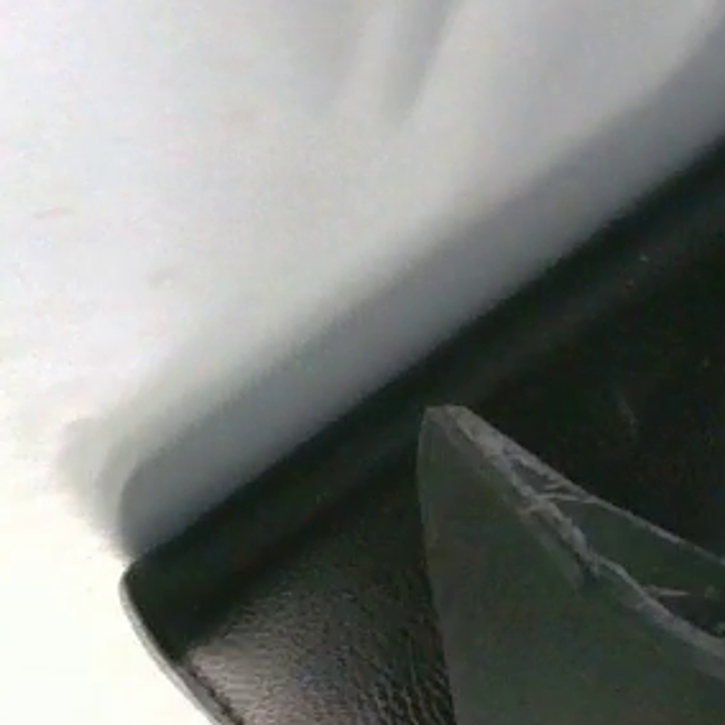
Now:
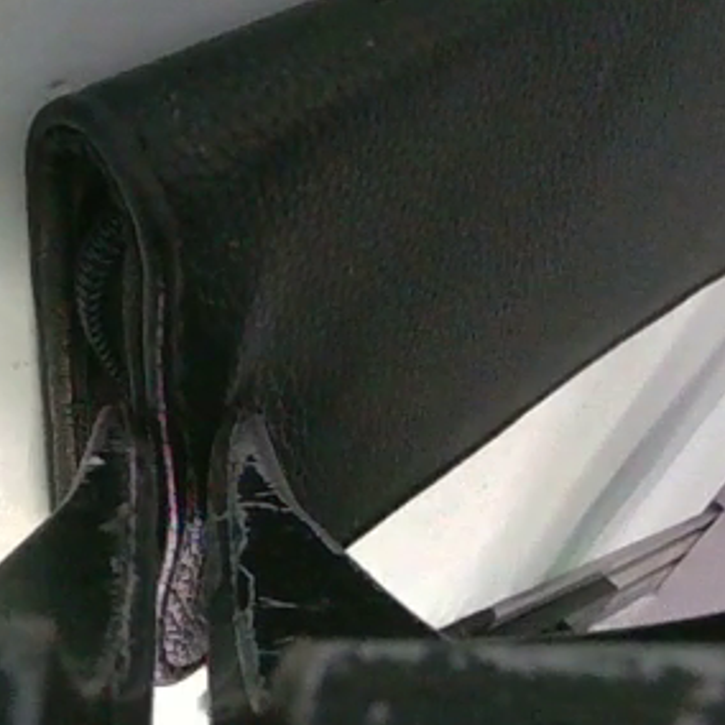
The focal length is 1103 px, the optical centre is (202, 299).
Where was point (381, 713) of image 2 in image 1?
on the gripper
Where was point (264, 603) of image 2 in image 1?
on the gripper
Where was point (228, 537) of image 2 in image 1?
on the gripper
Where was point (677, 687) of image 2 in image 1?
on the gripper
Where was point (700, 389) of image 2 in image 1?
out of view
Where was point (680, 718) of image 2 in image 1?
on the gripper
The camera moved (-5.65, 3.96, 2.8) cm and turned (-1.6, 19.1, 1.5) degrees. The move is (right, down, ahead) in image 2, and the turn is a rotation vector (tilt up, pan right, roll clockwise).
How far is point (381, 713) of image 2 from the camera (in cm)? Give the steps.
In image 1: it moves with the camera, so can't triangulate
Depth: about 3.2 cm
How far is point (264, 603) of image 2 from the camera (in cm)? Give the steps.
In image 1: it moves with the camera, so can't triangulate
Depth: about 8.3 cm
